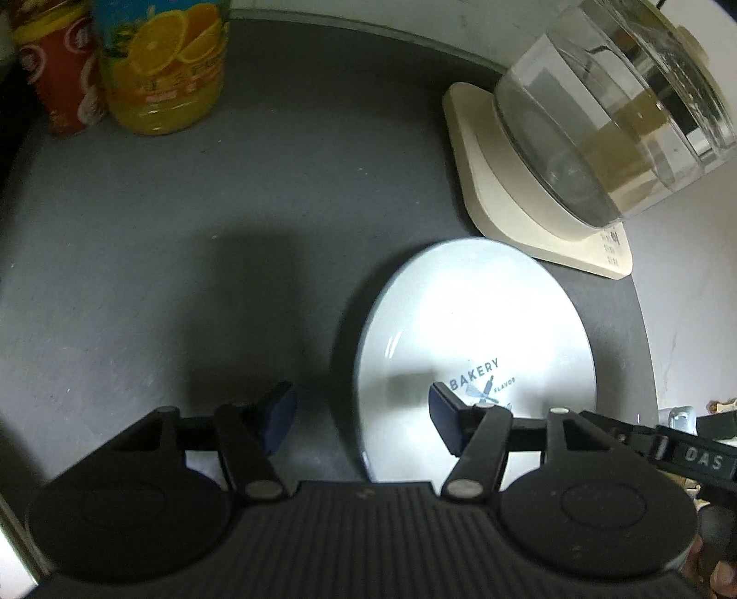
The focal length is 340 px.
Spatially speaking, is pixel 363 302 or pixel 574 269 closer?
pixel 363 302

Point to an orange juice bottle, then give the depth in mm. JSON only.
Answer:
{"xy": [166, 65], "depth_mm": 122}

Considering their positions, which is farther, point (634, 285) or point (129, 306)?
point (634, 285)

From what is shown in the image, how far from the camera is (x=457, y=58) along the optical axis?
0.24 metres

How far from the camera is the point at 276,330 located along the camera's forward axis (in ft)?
0.56

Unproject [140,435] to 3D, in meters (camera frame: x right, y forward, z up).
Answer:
(-0.063, 0.076, -0.036)

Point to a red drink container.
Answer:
(60,79)

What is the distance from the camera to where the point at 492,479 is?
2.42 inches

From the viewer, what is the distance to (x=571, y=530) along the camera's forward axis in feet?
0.14

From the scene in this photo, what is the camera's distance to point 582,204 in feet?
0.63

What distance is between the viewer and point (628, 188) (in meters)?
0.16

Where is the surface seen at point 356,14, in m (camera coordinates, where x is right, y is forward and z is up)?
(-0.007, 0.193, 0.224)

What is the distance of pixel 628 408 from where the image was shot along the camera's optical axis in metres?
0.26

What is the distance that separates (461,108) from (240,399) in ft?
0.85

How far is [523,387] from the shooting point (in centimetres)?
20.5

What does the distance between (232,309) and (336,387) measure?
0.217 ft

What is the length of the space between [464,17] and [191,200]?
255 mm

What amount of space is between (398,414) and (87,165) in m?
0.24

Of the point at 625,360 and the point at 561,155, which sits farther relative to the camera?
the point at 625,360
